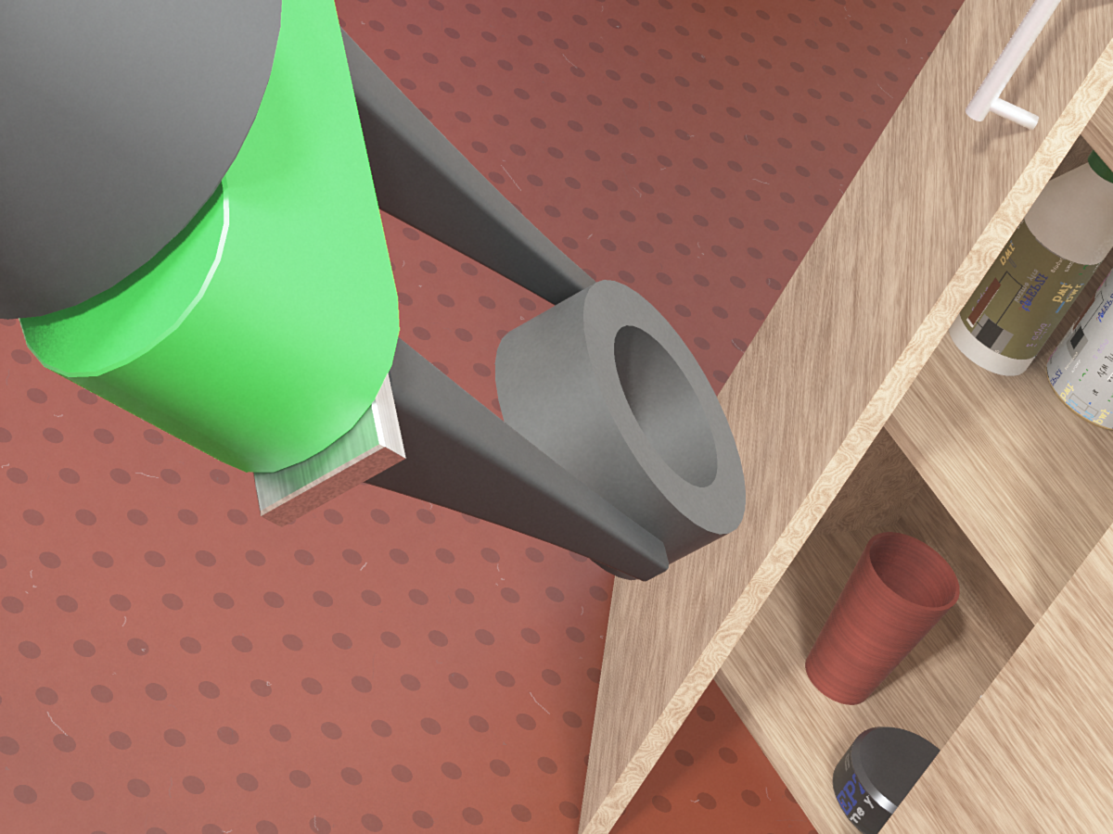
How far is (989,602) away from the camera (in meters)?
2.258

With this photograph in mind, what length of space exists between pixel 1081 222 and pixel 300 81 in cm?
156.8

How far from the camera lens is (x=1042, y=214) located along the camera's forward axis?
2002mm

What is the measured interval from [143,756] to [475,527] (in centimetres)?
35.9

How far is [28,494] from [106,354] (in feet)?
5.139

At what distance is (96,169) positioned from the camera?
1.367 feet

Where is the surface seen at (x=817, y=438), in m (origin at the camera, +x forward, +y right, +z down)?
(1.801, 0.148, 0.012)

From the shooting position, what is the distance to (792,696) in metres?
2.132

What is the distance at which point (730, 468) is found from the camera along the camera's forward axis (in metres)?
0.571

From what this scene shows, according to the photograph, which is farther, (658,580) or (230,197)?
(658,580)

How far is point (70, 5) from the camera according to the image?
0.402 meters

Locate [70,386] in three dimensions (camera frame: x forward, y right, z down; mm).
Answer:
(2066, -317, -20)

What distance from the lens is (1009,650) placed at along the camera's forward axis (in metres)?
2.246

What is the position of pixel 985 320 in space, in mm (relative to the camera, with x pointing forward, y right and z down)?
(2046, 277, -63)

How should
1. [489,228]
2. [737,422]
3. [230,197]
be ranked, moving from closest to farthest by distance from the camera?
[230,197] < [489,228] < [737,422]

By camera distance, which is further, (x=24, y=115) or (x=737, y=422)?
(x=737, y=422)

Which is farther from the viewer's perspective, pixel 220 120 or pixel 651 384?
pixel 651 384

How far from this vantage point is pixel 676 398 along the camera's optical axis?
575mm

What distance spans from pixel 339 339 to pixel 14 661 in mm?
1457

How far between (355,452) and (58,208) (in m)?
0.062

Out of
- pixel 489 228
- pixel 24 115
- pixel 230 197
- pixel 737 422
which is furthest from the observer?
pixel 737 422

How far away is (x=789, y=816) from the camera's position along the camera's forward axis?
2060 mm

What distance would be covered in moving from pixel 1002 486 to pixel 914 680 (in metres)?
0.270
